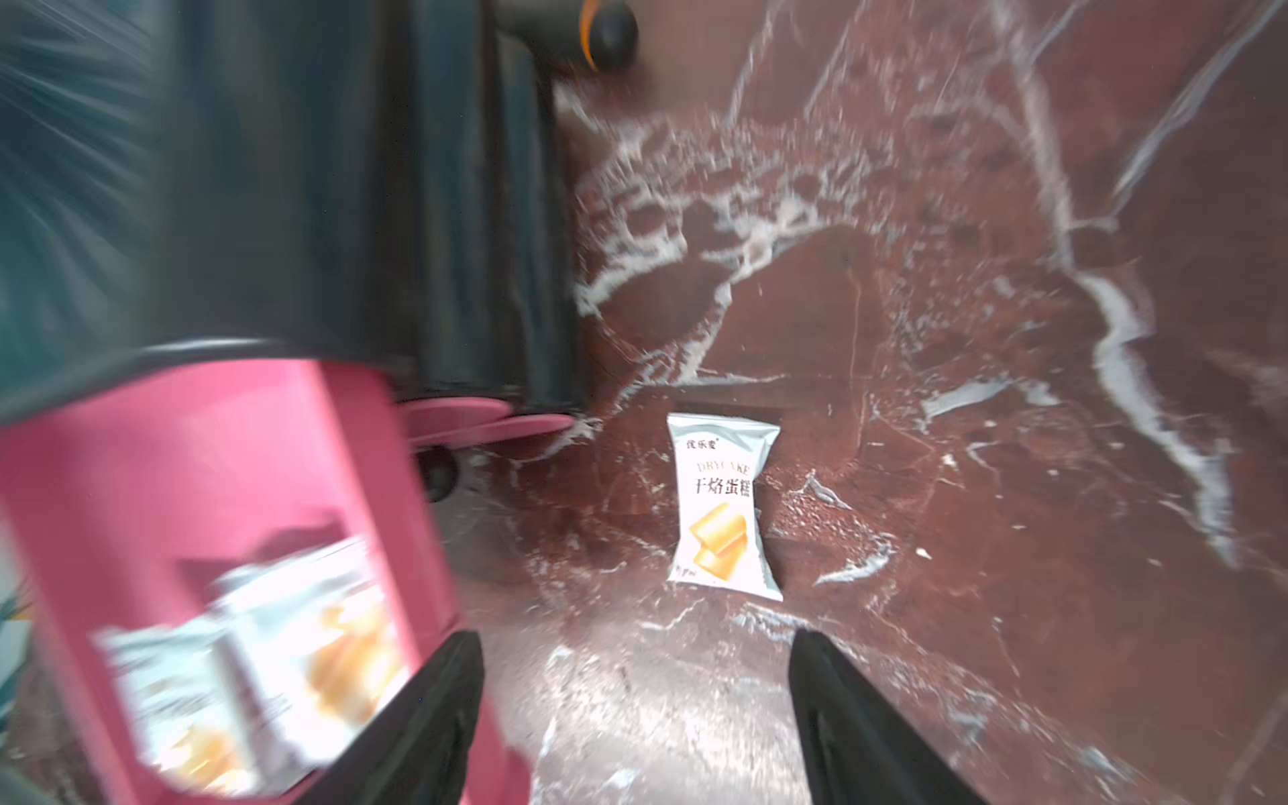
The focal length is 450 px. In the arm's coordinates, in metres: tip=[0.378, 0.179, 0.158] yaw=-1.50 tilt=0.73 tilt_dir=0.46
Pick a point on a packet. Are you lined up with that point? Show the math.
Packet: pixel (722, 445)
Where the gripper would land if lowered vertically: (719, 568)
Gap right in the picture: about 0.004 m
Gap up in the picture: about 0.052 m
Picture right, in the arm's axes = (cos(yaw), sin(yaw)) = (cos(-1.50), sin(-1.50)) = (0.071, -0.997)
Picture up, in the arm's axes = (-sin(yaw), cos(yaw)) = (0.997, 0.071)
Move = gap right * picture right + gap up * picture up = 0.004 * (0.071, -0.997) + 0.052 * (0.997, 0.071) = (0.052, 0.000) m
Goal = tip + move = (0.378, 0.179) + (0.052, 0.000) = (0.430, 0.179) m
Distance to move = sqrt(0.052^2 + 0.000^2) = 0.052 m
Lined up (within 0.02 m)? 0.052 >= 0.02, so no
